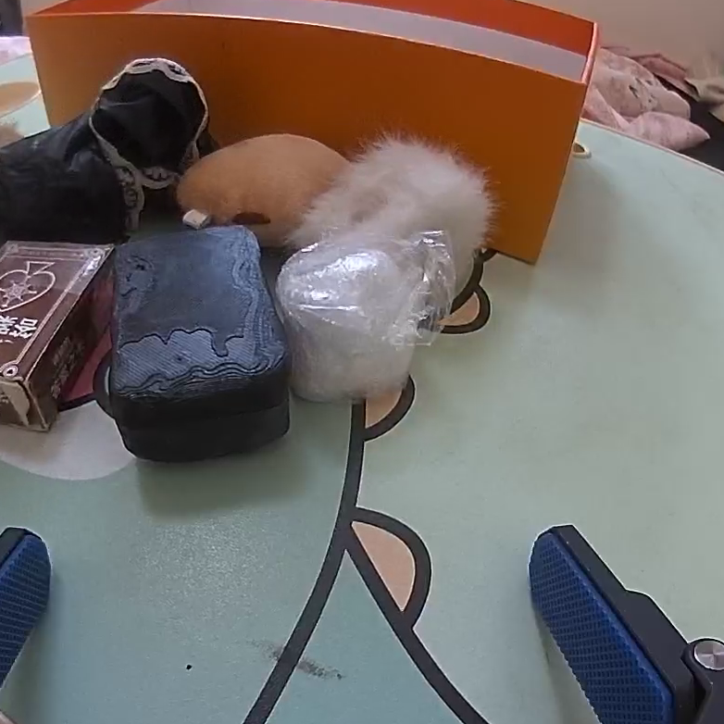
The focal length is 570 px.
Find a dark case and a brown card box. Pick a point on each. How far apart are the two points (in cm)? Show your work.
Dark case: at (199, 343), depth: about 12.0 cm
Brown card box: at (14, 333), depth: about 13.3 cm
Difference in the image plane: about 5.1 cm
Depth difference = 13.3 - 12.0 = 1.3 cm
Distance = sqrt(difference in the image plane^2 + depth difference^2) = sqrt(5.1^2 + 1.3^2) = 5.3 cm
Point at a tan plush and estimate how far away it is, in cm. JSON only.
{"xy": [259, 181], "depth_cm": 16.1}
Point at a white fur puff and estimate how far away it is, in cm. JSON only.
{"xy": [403, 194], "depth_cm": 14.1}
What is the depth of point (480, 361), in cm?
15.5
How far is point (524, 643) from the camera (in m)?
0.10
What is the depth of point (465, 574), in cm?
11.2
